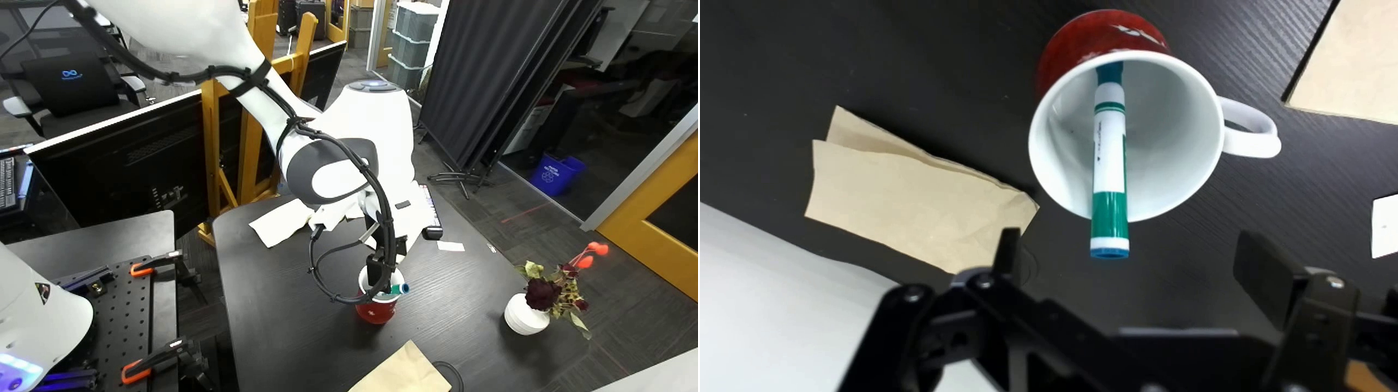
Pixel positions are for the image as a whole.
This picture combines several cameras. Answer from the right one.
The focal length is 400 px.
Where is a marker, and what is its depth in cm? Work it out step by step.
Location: (1110, 163)
Endpoints: (1094, 160), (1127, 160)
Size in the image = 1127 - 1094 = 33 px
True size ~ 1.6 cm
Depth = focal length * true size / size in the image = 400 * 1.6 / 33 = 19.4 cm
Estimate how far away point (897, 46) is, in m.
0.254
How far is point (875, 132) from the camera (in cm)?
28.5
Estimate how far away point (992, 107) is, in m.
0.278
